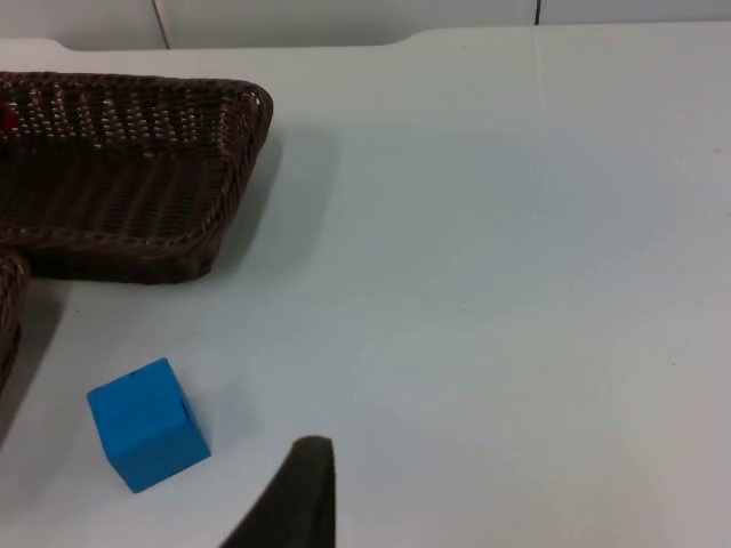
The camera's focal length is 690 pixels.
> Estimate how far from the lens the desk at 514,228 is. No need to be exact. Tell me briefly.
Somewhere near 532mm.
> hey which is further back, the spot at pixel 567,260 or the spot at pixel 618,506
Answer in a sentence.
The more distant is the spot at pixel 567,260.
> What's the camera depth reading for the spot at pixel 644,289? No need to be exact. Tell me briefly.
About 485mm from the camera.
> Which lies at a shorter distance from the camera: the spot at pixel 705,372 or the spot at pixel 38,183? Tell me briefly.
Going with the spot at pixel 705,372.
